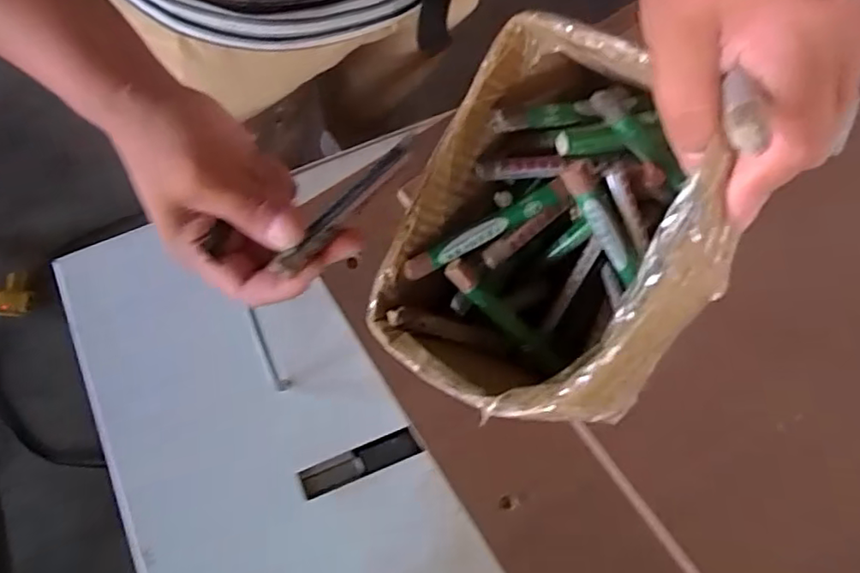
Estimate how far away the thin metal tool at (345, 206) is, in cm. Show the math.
Edges: (412, 141), (284, 271)
Physical span parallel to the image plane ≈ 9.2 cm
Span in the image = sqrt((412 - 284)^2 + (271 - 141)^2) = 182 px
Focal length ≈ 600 px
Depth = focal length * physical span / span in the image = 600 * 9.2 / 182 = 30.3 cm
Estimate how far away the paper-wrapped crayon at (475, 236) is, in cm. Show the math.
Edges: (402, 269), (562, 194)
Physical span parallel to the image plane ≈ 10.2 cm
Span in the image = sqrt((562 - 402)^2 + (269 - 194)^2) = 177 px
Depth = focal length * physical span / span in the image = 600 * 10.2 / 177 = 34.6 cm
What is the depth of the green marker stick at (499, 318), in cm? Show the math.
Edges: (450, 262), (557, 371)
Physical span parallel to the image plane ≈ 9.0 cm
Span in the image = sqrt((557 - 450)^2 + (371 - 262)^2) = 153 px
Depth = focal length * physical span / span in the image = 600 * 9.0 / 153 = 35.3 cm
